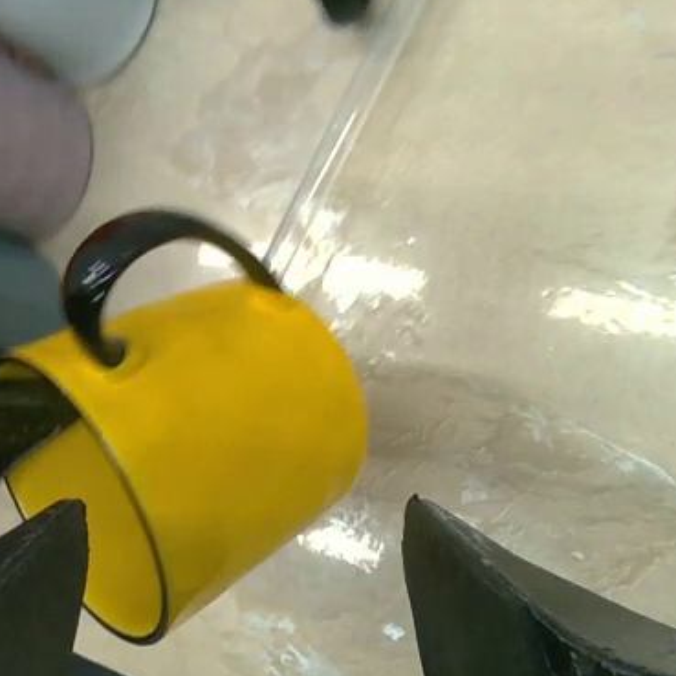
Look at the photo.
The direction the shiny black loop handle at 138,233 must move sideways to be horizontally centred in the image is right.
Pushing the yellow mug at 217,436 to the white mug at 81,24 moves it, in depth from the camera, farther
camera-frame move from the yellow mug at 217,436 to the shiny black loop handle at 138,233: 1 inch left, 2 inches up and 1 inch back
Best lateral move for the gripper to line up with the white mug at 81,24: left.
Considering only the image's vertical axis, the way the yellow mug at 217,436 lies from the white mug at 81,24 is down.
